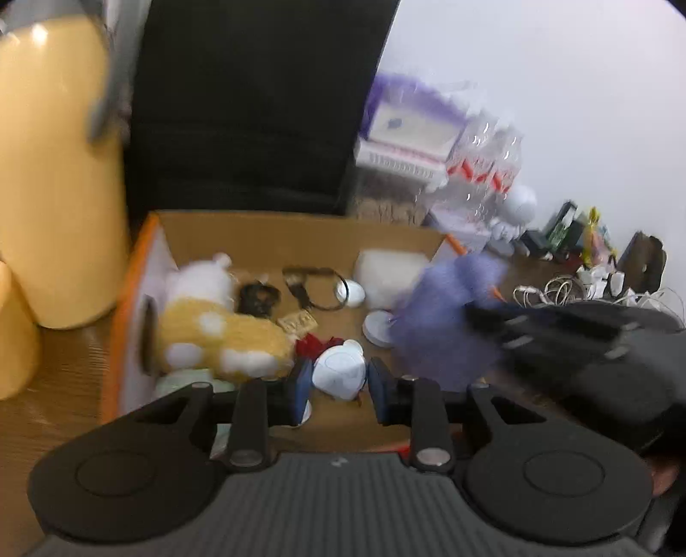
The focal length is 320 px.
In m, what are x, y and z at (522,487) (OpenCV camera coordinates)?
(0.034, 0.038, 0.045)

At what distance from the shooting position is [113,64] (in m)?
0.113

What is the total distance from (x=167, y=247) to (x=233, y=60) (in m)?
0.193

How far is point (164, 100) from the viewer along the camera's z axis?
247 millimetres

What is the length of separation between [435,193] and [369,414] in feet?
1.130

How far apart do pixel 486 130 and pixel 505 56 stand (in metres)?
0.134

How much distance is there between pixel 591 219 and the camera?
0.595m

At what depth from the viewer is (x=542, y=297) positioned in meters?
0.445

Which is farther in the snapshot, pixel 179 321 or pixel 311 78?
pixel 311 78

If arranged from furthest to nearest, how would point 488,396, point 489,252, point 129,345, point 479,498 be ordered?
point 489,252, point 129,345, point 488,396, point 479,498

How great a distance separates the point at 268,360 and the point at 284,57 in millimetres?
274

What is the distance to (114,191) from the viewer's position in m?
0.203

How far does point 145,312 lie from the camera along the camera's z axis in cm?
20.2

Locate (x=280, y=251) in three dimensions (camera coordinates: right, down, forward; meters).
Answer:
(-0.061, -0.035, 0.315)

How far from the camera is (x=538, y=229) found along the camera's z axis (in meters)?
0.628

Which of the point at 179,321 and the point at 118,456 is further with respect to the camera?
the point at 179,321

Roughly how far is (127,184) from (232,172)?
0.129 m

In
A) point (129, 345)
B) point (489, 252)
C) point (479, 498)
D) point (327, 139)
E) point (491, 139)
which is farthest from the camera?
point (489, 252)

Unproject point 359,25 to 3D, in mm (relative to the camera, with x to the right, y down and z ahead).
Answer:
(17, -252, 233)

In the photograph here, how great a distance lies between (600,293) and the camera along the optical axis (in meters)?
0.543

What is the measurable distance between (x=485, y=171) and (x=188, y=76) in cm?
43.3

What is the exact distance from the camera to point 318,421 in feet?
0.749

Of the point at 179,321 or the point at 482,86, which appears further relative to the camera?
the point at 482,86
